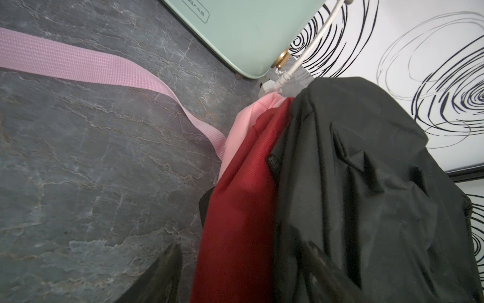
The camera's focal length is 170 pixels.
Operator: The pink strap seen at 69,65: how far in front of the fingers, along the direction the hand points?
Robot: 101 mm
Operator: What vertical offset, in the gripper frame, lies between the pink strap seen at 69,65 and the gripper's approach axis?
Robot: up 85 mm
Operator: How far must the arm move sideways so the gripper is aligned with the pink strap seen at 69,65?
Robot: left 149 mm
